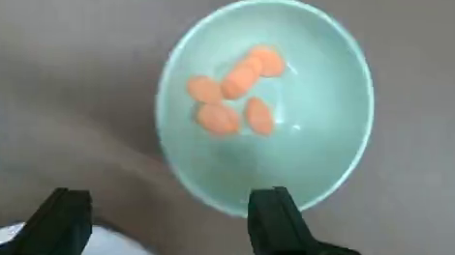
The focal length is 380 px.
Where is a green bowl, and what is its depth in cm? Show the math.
Position in the image: (321, 100)
Edge pixels: (156, 117), (372, 93)
Size in the image = √((372 − 156)² + (117 − 93)²) = 217 px
Physical size ≈ 12.5 cm
Depth = focal length × physical size ÷ size in the image = 380 × 12.5 ÷ 217 = 21.9 cm
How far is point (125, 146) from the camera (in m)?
0.253
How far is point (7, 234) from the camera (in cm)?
23.5
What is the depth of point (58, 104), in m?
0.246
